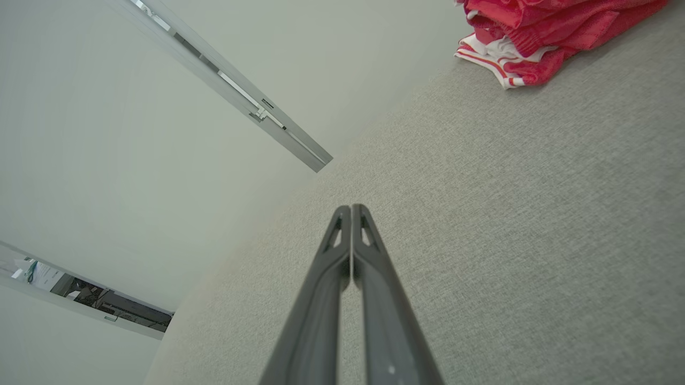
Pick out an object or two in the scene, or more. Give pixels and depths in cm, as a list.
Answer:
- garment [532,37]: 20.4 cm

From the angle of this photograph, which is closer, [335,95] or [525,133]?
[525,133]

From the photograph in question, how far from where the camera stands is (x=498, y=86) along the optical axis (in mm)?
261

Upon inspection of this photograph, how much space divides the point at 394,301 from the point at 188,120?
31.96 inches

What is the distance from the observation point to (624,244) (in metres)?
0.13

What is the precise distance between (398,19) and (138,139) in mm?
763

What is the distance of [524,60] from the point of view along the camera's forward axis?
0.784 feet

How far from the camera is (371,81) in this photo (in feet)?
2.26

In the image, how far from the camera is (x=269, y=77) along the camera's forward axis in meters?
0.67

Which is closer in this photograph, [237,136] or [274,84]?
[274,84]

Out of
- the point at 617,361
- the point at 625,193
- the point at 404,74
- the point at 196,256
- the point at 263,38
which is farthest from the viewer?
the point at 196,256

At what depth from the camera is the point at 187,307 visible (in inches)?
21.63

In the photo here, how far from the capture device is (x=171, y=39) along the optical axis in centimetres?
60.1

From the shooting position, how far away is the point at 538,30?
20.0 centimetres

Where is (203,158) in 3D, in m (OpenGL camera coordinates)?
(-0.410, 0.099, -0.780)

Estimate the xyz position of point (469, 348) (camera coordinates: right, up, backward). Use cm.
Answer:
(7.5, -9.2, -15.2)

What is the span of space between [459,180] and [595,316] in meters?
0.13

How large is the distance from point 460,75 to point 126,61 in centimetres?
75.5
